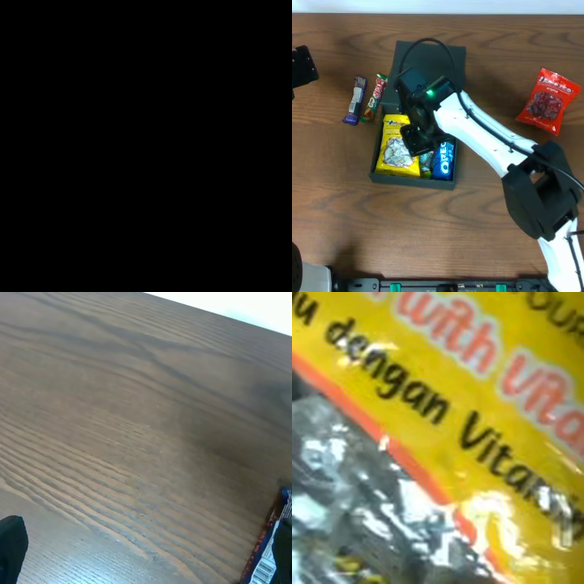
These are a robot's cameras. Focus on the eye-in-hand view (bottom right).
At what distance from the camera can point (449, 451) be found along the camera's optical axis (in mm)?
76

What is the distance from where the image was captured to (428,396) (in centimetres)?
7.6

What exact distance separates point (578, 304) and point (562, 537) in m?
0.028

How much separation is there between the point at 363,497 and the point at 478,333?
26mm

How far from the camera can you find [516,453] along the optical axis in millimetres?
74

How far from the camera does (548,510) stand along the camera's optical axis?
7.4 centimetres

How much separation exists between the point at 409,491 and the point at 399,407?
1.1 centimetres

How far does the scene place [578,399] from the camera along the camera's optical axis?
0.072m

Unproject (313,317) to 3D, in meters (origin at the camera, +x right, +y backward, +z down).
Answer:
(-0.015, -0.079, -0.014)

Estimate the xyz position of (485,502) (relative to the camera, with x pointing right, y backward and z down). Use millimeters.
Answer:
(6, -76, 8)

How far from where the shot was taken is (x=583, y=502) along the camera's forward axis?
74 mm

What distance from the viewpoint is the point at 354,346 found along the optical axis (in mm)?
78

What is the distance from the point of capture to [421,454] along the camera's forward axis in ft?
0.252

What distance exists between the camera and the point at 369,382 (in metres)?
0.077

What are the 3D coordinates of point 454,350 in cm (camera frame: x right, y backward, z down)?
(0.2, -7.5, -1.0)

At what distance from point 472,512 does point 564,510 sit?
1.1 cm
